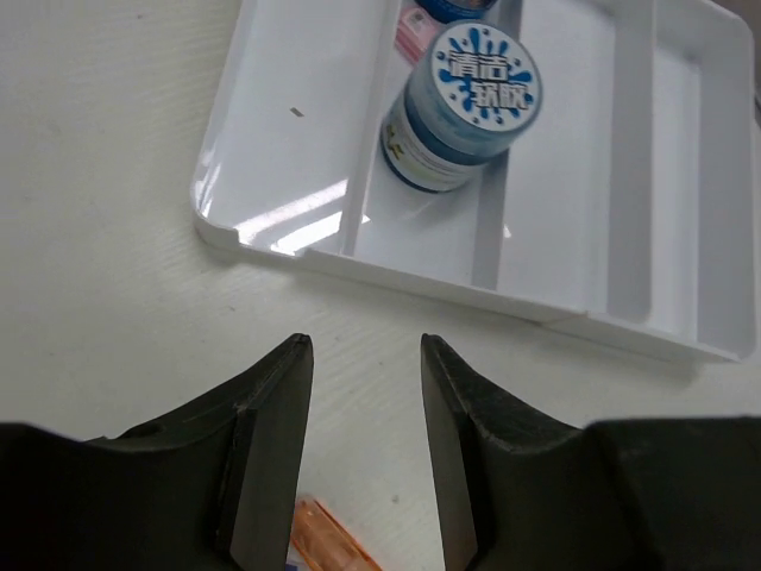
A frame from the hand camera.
The gripper tips — how far from the white compartmented tray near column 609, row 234? Answer in a sentence. Answer: The straight-line distance between the gripper tips and the white compartmented tray is 9.7 inches.
What direction, left or right, puts the gripper in line with the round jar near column 471, row 95? Answer in a sentence. Answer: Relative to the gripper, the round jar near column 471, row 95 is on the right.
Approach-axis distance from fingertips to the round jar near column 471, row 95, please. Answer in a sentence. Answer: The forward offset of the round jar near column 471, row 95 from the gripper's fingertips along the tool axis is 5.1 inches.
